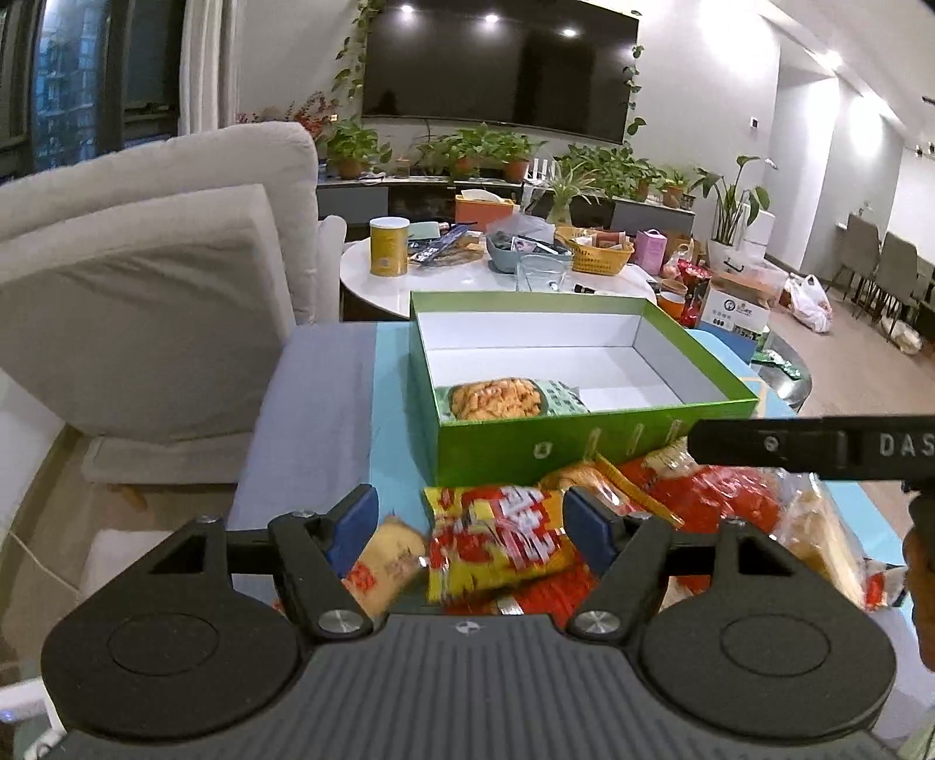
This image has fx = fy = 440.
(1) Can you measure the yellow-red bag seen at (497, 537) to the woven basket seen at (602, 254)? Use cm.
Solution: 91.2 centimeters
(2) Depth-wise, the yellow-red bag or the grey sofa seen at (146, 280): which comes first?
Solution: The yellow-red bag
(3) is the yellow can thinner than 20 centimeters across
Yes or no?
Solution: Yes
(4) distance the yellow can seen at (388, 246) and the green box seen at (573, 447)
Use cm.
Solution: 70.8 centimeters
